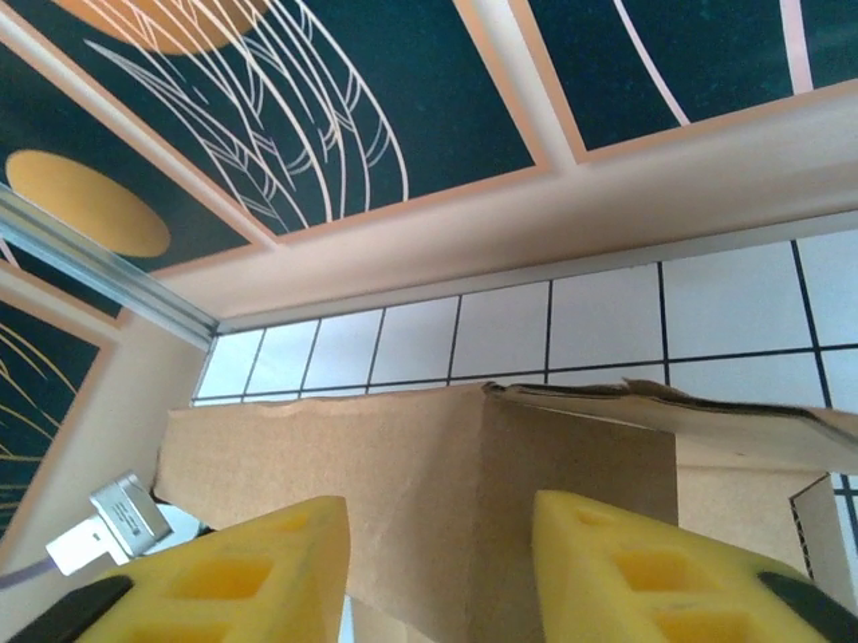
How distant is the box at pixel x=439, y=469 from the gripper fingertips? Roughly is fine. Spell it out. one centimetre
